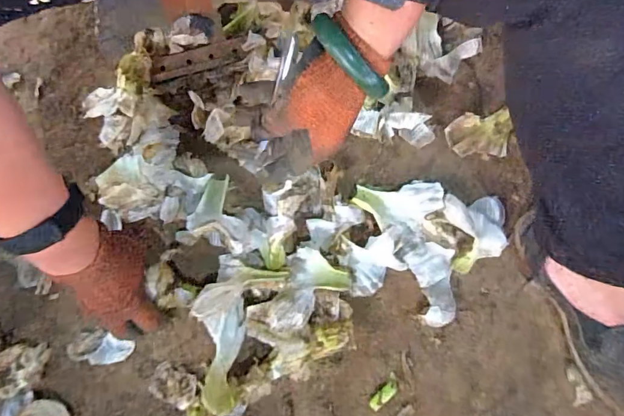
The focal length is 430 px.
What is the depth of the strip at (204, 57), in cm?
55.2
